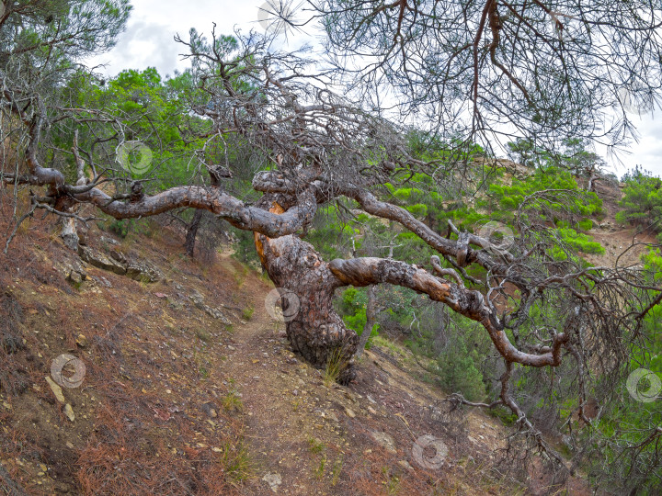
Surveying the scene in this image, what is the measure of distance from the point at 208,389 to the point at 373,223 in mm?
6630

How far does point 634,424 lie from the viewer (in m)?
5.92

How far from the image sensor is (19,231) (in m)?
5.59

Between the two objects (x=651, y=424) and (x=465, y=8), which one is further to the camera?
(x=651, y=424)

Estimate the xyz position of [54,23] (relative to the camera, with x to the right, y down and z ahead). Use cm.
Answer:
(-335, -273, 558)

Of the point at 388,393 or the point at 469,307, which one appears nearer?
the point at 469,307

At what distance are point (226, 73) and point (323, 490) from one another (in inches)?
178

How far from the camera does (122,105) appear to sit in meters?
8.65

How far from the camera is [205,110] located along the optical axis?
18.5ft

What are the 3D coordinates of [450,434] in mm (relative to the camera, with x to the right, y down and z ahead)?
(1669, 2610, 6401)

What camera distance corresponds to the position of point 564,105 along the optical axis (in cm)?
307

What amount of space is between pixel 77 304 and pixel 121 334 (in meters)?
0.56

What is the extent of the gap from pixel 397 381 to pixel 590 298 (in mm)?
5071

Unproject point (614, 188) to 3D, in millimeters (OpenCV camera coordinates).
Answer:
(2501, -523, 4015)

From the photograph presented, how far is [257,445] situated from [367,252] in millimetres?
5538

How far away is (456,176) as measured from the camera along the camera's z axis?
588 cm

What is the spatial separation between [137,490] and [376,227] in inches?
317

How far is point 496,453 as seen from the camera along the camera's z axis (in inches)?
229

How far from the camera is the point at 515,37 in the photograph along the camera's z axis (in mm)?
2807

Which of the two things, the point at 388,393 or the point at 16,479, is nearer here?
the point at 16,479

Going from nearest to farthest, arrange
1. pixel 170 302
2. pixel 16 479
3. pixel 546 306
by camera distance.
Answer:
pixel 16 479, pixel 546 306, pixel 170 302

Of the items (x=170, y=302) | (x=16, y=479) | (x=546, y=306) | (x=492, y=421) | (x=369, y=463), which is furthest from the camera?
(x=492, y=421)

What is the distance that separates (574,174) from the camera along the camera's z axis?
3888 millimetres
